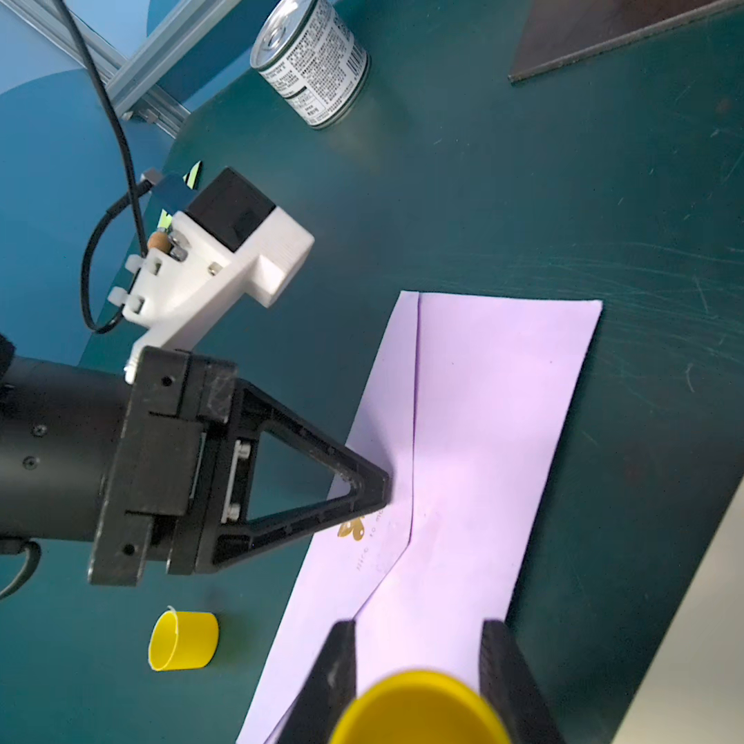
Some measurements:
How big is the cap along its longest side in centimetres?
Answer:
approx. 3.8 cm
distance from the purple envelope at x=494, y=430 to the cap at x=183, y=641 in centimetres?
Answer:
approx. 19.4 cm
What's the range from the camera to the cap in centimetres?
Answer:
approx. 24.4 cm
